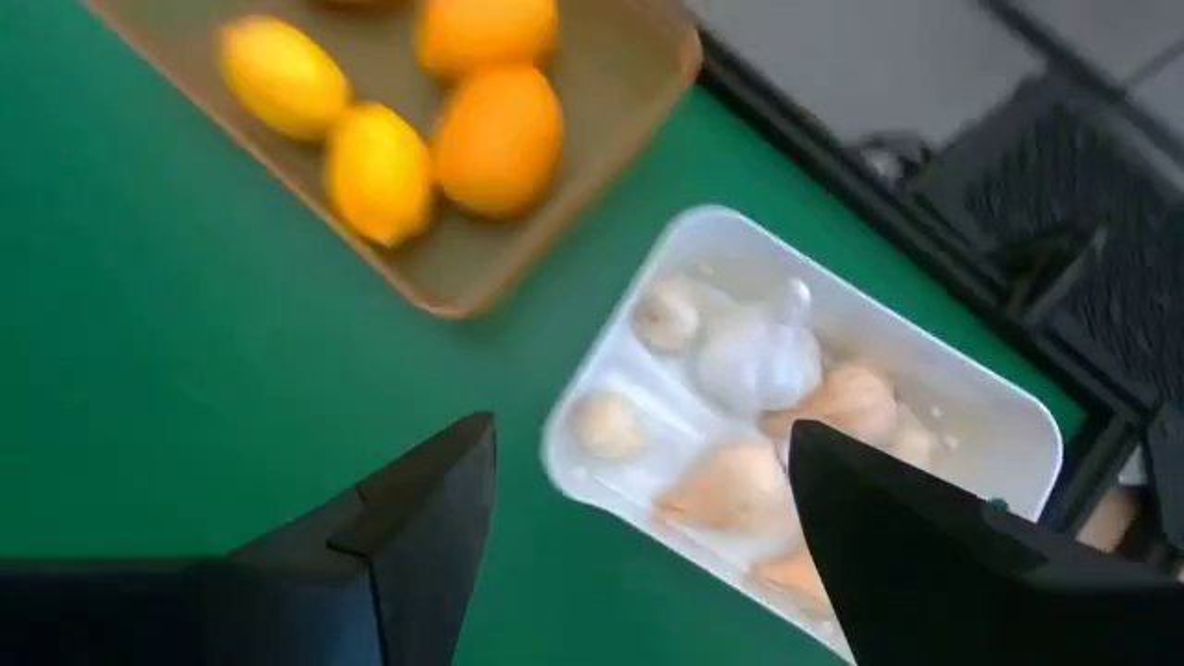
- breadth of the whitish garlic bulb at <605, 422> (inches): 1.2
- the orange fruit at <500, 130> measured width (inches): 2.4
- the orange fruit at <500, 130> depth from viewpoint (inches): 11.0
